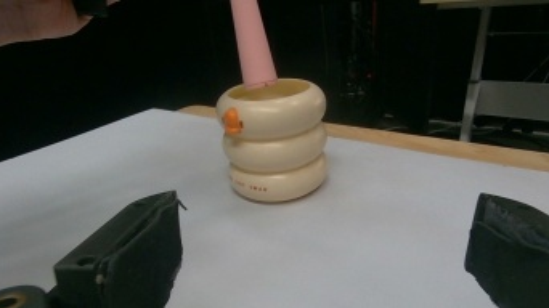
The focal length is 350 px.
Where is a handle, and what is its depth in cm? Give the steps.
Position in the image: (250, 44)
Edge pixels: (238, 44), (267, 39)
Span in pixels = sqrt((267 - 238)^2 + (44 - 39)^2) = 29 px
Real span: about 2.6 cm
Distance from the camera = focal length * real span / span in pixels = 350 * 2.6 / 29 = 31.4 cm
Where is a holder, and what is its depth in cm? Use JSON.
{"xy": [273, 144], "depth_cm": 30.4}
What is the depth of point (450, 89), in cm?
181.9
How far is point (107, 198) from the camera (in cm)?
37.7
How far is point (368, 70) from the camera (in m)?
1.967
